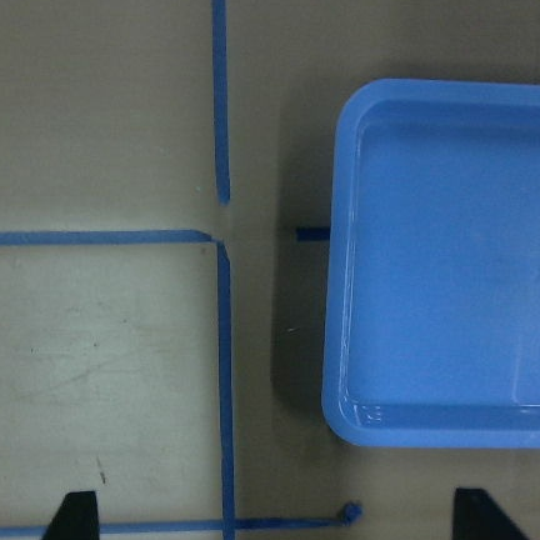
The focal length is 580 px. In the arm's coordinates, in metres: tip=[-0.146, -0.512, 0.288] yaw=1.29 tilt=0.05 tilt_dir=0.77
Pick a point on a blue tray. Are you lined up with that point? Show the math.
Blue tray: pixel (478, 299)
Going straight down, the gripper lands at: (236, 311)
Offset right in the picture ≈ 0.190 m
Offset up in the picture ≈ 0.004 m
Picture right, in the arm's axes = (cos(yaw), sin(yaw)) = (cos(1.29), sin(1.29)) = (0.277, 0.961)
Picture up, in the arm's axes = (-sin(yaw), cos(yaw)) = (-0.961, 0.277)
Move = offset right * picture right + offset up * picture up = 0.190 * (0.277, 0.961) + 0.004 * (-0.961, 0.277) = (0.049, 0.184) m
New position = tip + move = (-0.146, -0.512) + (0.049, 0.184) = (-0.097, -0.328) m
Length of the move = sqrt(0.049^2 + 0.184^2) = 0.190 m
Lined up (within 0.02 m)? 0.190 >= 0.02, so no
